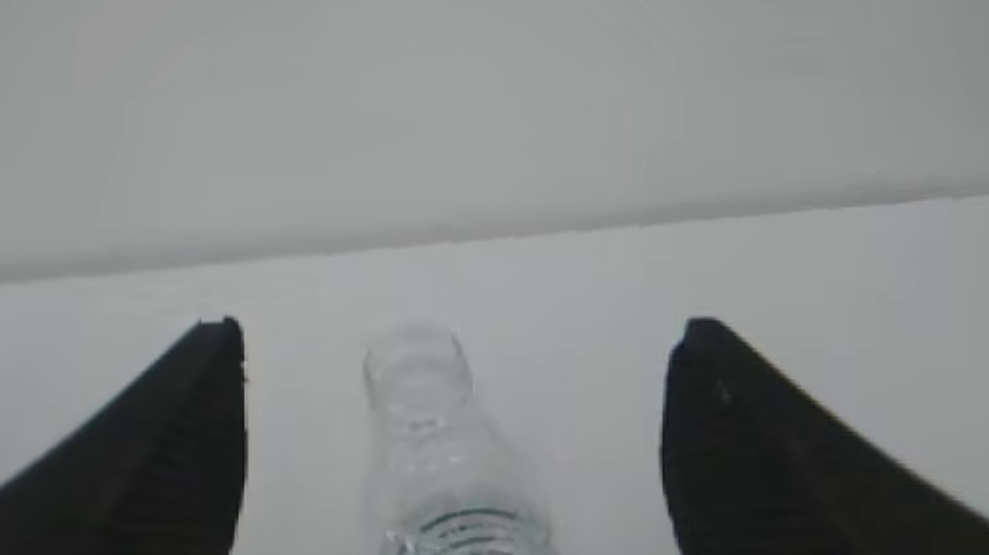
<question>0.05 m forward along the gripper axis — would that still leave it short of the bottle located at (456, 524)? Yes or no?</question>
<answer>Yes.</answer>
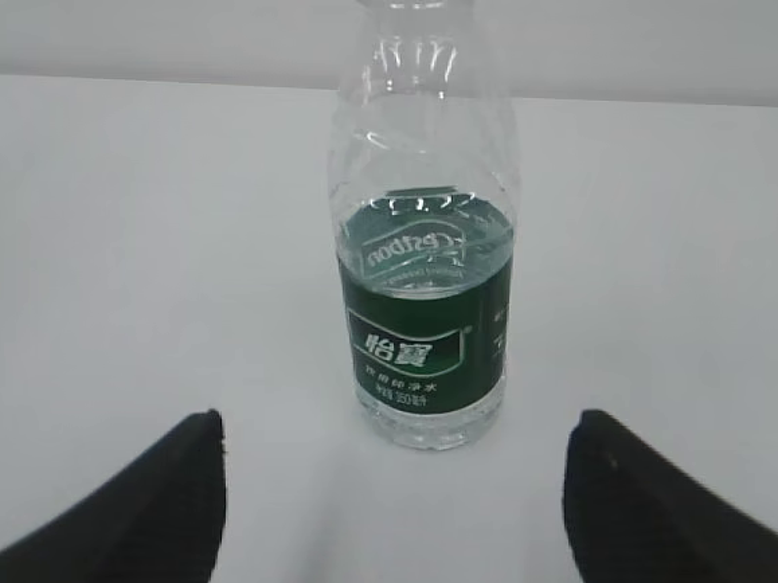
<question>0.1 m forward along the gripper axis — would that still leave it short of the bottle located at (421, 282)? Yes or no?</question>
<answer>No.</answer>
